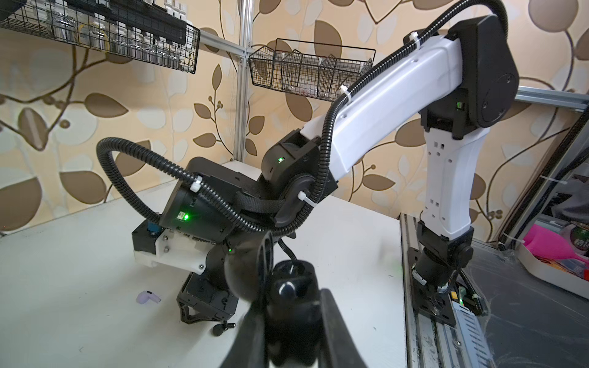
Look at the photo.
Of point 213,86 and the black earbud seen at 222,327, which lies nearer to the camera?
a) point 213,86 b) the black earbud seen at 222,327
b)
